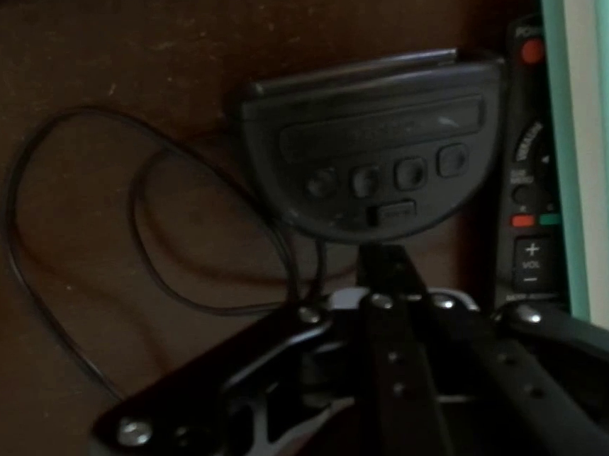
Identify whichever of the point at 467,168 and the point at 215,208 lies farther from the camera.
The point at 215,208.
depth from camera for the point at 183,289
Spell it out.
Twenty-three centimetres.
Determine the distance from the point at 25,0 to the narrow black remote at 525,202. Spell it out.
Twenty centimetres.
